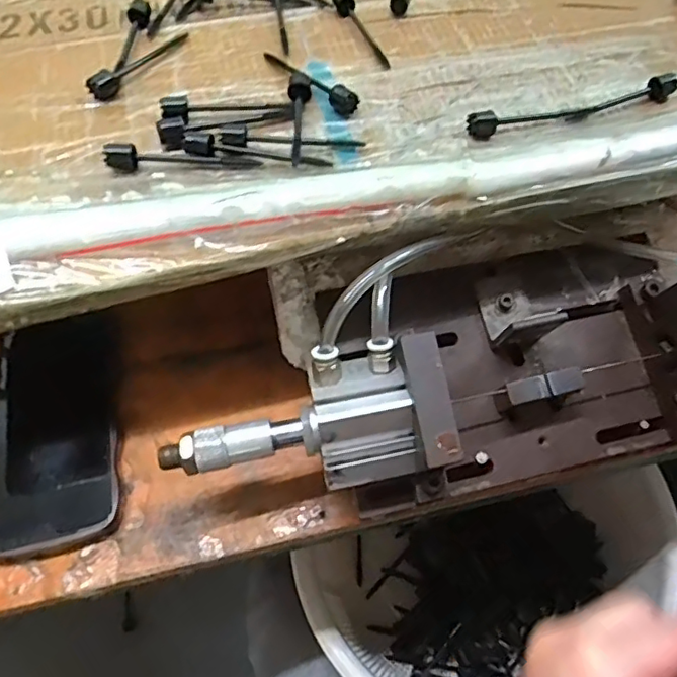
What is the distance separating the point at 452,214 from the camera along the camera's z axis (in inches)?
12.93

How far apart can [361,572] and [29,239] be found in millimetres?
477

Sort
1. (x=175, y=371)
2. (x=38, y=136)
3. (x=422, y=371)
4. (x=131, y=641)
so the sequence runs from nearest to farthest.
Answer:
1. (x=422, y=371)
2. (x=38, y=136)
3. (x=175, y=371)
4. (x=131, y=641)

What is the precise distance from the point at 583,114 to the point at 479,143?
8.2cm

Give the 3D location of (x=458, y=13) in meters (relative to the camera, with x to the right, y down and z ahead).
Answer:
(0.094, -0.254, 0.441)

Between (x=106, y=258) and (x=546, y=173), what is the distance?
0.815 feet

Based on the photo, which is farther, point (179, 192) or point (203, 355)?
point (203, 355)

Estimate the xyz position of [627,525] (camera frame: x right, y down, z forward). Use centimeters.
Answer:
(29.9, 19.2, 58.9)

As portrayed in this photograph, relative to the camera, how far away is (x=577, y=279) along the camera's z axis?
1.324 ft

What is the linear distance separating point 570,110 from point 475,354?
7.06 inches

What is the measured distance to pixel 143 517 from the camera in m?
0.381

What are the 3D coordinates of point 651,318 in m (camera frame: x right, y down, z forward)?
(0.207, -0.013, 0.370)

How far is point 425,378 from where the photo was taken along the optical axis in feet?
1.018

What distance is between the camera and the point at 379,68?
40.5 cm

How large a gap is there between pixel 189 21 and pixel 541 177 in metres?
0.290

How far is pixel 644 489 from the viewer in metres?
0.573

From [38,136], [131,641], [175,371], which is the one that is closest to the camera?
[38,136]

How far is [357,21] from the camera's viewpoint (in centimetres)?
42.9

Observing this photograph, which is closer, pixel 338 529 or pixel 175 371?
pixel 338 529

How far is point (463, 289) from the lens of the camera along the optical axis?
0.391 m

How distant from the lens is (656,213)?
1.424ft

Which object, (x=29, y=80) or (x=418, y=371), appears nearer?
(x=418, y=371)

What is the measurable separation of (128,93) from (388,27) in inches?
7.68
